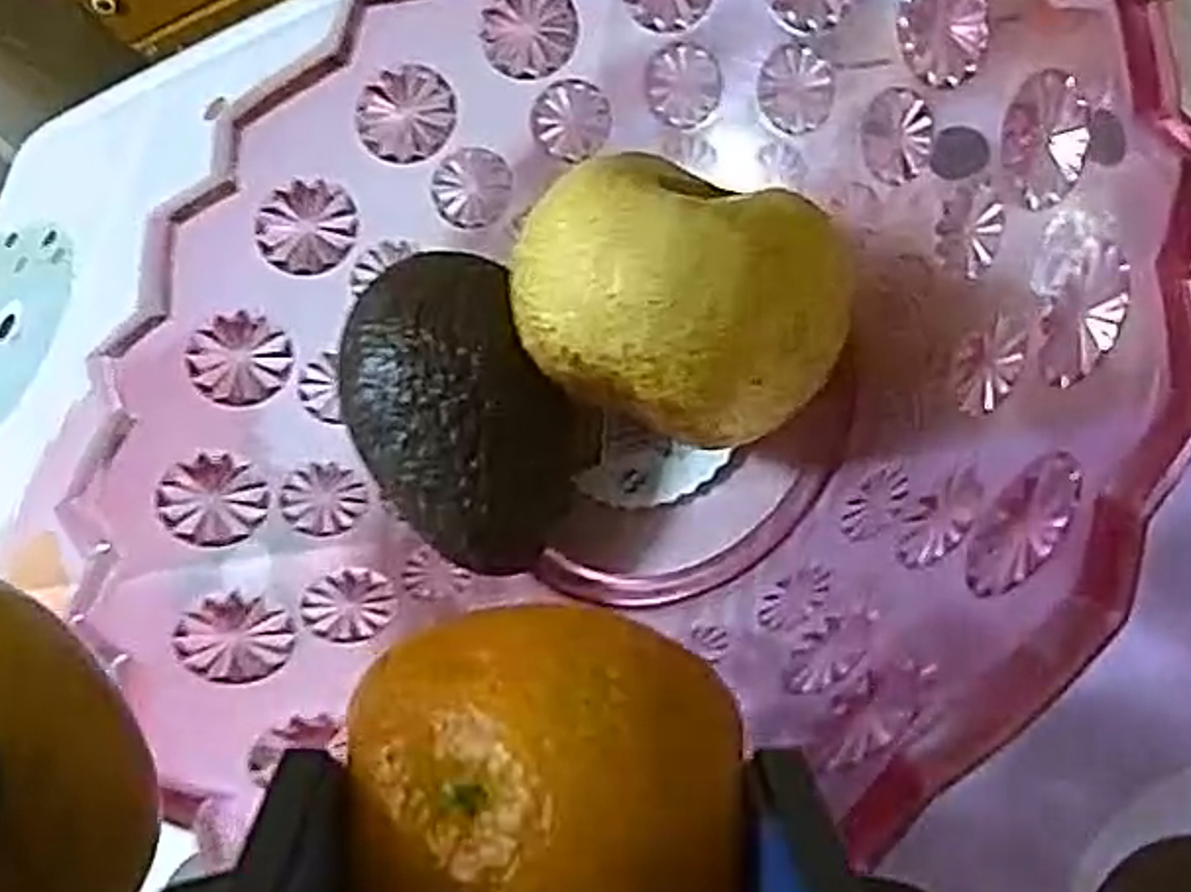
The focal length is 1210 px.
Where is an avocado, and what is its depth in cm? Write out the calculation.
Location: (474, 448)
Edges: (379, 275), (544, 548)
Apparent size = √((544 − 379)² + (548 − 275)²) = 319 px
Physical size ≈ 7.6 cm
Distance from the camera = focal length × physical size / apparent size = 1210 × 7.6 / 319 = 28.8 cm
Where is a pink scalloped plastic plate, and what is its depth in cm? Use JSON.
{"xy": [846, 22], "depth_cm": 27.6}
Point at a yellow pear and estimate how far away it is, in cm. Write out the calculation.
Location: (692, 307)
Edges: (513, 260), (845, 345)
Apparent size = √((845 − 513)² + (345 − 260)²) = 343 px
Physical size ≈ 7.2 cm
Distance from the camera = focal length × physical size / apparent size = 1210 × 7.2 / 343 = 25.4 cm
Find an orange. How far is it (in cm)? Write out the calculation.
Location: (539, 759)
Edges: (349, 819), (740, 812)
Apparent size = √((740 − 349)² + (819 − 812)²) = 391 px
Physical size ≈ 3.8 cm
Distance from the camera = focal length × physical size / apparent size = 1210 × 3.8 / 391 = 11.8 cm
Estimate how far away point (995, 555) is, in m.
0.200
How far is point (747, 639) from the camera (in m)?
0.254
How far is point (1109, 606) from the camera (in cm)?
15.9
